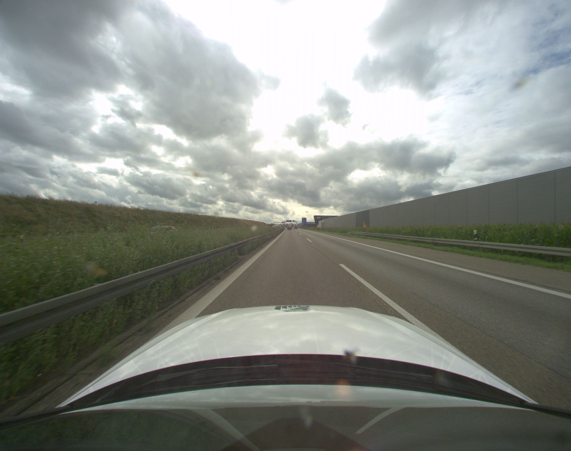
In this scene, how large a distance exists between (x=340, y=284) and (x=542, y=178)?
235 feet

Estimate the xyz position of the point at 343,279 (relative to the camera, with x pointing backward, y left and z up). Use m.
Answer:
(-5.98, -1.52, -1.53)

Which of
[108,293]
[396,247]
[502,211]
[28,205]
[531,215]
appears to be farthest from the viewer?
[502,211]

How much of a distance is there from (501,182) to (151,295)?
81.7 metres

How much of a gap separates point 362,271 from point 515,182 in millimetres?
73612

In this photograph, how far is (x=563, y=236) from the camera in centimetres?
997

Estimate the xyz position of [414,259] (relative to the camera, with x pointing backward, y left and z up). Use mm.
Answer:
(-9517, -5548, -1536)

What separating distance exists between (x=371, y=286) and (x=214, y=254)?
16.6 ft

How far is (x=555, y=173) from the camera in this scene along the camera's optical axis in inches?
1813

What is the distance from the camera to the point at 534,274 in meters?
6.56

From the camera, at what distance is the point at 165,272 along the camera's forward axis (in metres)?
4.46

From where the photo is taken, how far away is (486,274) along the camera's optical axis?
6382 mm

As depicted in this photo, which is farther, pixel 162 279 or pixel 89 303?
pixel 162 279

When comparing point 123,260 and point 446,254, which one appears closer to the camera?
point 123,260

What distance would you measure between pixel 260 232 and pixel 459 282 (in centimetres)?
1511

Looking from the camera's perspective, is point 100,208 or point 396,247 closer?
point 396,247

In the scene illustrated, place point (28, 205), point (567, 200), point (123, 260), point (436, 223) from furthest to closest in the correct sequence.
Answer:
point (567, 200) > point (28, 205) > point (436, 223) > point (123, 260)

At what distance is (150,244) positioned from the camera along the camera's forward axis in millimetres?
5005

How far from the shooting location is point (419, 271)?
6.88 meters

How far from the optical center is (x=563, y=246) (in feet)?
33.0

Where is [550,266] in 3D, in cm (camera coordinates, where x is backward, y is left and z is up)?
(-827, -1011, -162)

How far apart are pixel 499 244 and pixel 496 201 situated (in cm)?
6720

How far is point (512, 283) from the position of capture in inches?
209
